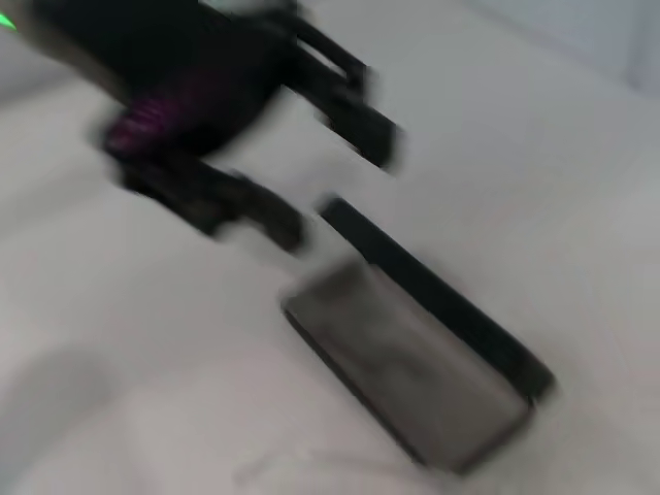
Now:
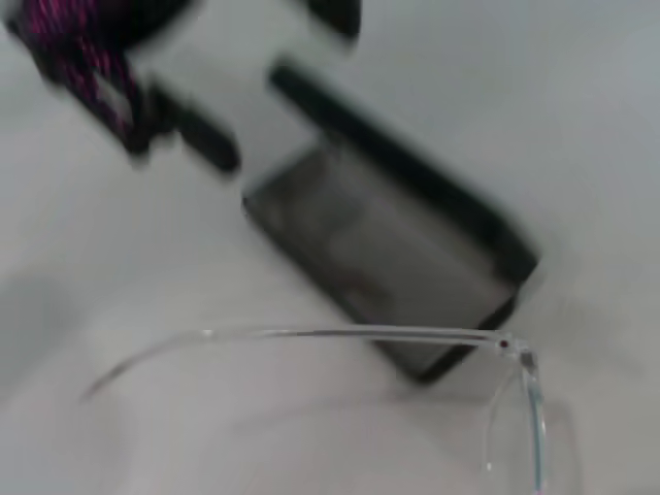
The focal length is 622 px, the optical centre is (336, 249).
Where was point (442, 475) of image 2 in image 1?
out of view
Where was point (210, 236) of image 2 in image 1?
[246, 332]
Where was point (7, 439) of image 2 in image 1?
out of view
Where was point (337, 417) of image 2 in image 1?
out of view
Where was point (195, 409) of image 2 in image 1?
out of view
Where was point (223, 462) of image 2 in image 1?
out of view
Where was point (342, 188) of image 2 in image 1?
[373, 296]
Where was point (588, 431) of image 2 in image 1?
out of view
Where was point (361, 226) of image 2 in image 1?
[389, 336]
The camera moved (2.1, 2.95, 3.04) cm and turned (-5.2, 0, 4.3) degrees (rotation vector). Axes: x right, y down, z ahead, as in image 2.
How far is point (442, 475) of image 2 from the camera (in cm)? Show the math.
In image 1: out of view, so can't triangulate
Depth ≈ 27.0 cm
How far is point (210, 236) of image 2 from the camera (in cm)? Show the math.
In image 1: (246, 332)
Lens distortion: small
Without the rotation = (246, 332) rotated by (5.2, 0, -4.3) degrees = (251, 282)
Shift in y = 282 - 236 = 46 px
Pixels from centre = 282 - 249 = 33 px
Depth = (focal length * move down - pixels from centre * move ahead) / shift = (622 * 2.95 - 33 * 3.04) / 46 = (1834.9 - 100.32) / 46 = 1734.58 / 46 = 37.7 cm
